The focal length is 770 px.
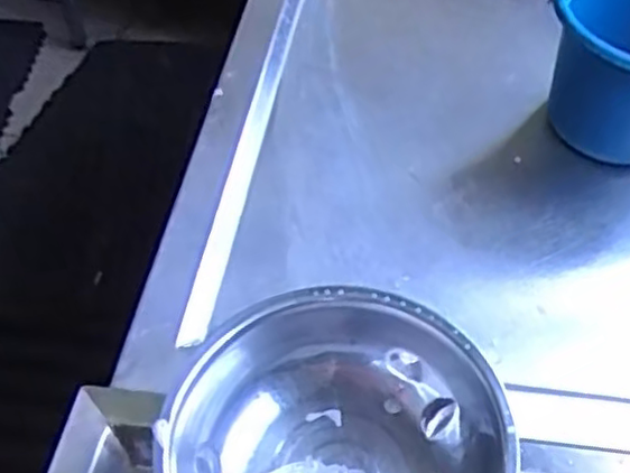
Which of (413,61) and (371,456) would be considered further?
(413,61)

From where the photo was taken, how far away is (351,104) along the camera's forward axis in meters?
0.81

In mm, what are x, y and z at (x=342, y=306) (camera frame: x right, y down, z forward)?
(20, 50, 539)

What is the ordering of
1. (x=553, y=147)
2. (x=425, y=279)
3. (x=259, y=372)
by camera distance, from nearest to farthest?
1. (x=259, y=372)
2. (x=425, y=279)
3. (x=553, y=147)

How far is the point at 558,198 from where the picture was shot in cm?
74.4

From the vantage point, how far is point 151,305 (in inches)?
25.22

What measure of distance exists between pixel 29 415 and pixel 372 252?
42.25 inches

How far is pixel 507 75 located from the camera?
0.84 m

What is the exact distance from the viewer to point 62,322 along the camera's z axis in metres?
1.62

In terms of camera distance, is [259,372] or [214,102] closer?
[259,372]

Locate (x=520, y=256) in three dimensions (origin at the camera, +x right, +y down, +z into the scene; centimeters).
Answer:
(19.0, 1.8, 69.5)

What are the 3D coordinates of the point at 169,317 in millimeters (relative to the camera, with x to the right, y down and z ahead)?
(-116, 68, 639)

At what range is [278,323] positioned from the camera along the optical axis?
53.9 centimetres

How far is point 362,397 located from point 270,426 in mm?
71

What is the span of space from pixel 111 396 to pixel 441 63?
19.34 inches

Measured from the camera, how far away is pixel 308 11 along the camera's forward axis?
94.9 cm

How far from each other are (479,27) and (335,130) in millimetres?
226

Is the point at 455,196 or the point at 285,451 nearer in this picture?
the point at 285,451

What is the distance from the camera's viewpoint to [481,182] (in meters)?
0.75

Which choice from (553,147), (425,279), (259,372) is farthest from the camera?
(553,147)

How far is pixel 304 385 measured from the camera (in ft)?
1.85

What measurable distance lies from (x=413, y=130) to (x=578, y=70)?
178mm

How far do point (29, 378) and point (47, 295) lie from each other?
0.19 m
